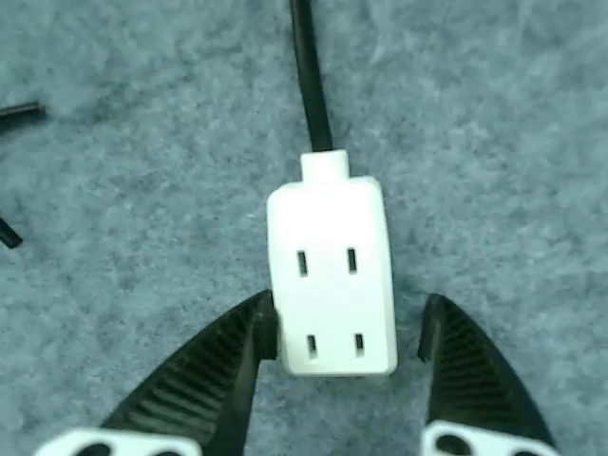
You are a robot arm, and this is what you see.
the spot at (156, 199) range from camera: 13.0 centimeters
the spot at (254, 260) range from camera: 13.0 centimeters
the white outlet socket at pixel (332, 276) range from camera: 10.4 centimeters
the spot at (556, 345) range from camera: 11.8 centimeters
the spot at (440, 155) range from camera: 10.8 centimeters
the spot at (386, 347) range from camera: 10.7 centimeters
